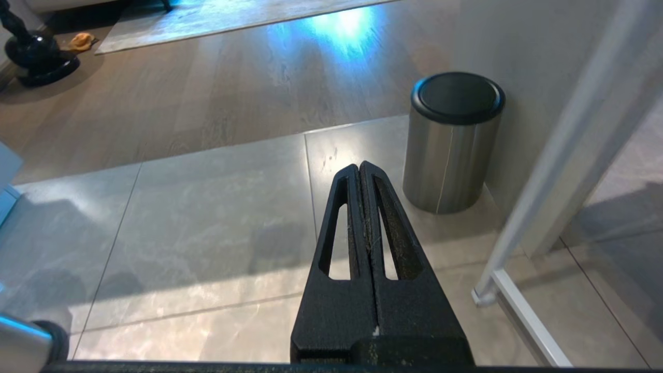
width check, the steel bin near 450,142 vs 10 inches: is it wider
No
